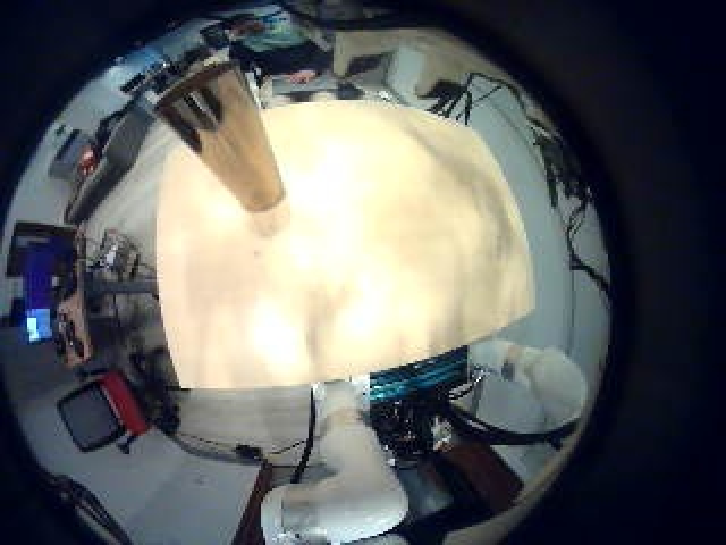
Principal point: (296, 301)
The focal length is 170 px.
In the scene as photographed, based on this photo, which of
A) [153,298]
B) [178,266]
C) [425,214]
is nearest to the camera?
[425,214]

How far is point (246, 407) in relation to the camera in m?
1.24

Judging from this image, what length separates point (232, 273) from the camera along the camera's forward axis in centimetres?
35.0

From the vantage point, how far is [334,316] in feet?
1.10

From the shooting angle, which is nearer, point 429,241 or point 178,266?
point 429,241

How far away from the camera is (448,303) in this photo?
1.017 feet

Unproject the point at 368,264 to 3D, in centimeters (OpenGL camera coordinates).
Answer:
(14.0, 7.7, -32.5)

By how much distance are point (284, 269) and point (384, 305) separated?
0.22 m

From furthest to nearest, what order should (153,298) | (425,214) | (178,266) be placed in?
(153,298) → (178,266) → (425,214)

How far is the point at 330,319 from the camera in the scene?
33.8 centimetres

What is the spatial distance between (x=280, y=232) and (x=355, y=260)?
6.43 inches

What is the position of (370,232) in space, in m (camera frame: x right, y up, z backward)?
(0.148, 0.144, -0.320)

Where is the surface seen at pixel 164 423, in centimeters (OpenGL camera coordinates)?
(-143.2, -129.1, -122.8)

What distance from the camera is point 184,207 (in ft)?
1.15

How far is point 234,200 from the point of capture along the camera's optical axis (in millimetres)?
340

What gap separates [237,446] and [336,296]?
178.8 centimetres

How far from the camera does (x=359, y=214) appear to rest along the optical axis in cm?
32.0

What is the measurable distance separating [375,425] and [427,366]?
0.22 meters

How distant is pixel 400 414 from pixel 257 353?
1.447ft

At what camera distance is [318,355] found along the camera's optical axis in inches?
13.56

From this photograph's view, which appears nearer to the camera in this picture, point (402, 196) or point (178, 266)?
point (402, 196)

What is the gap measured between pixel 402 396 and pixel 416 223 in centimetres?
43.8
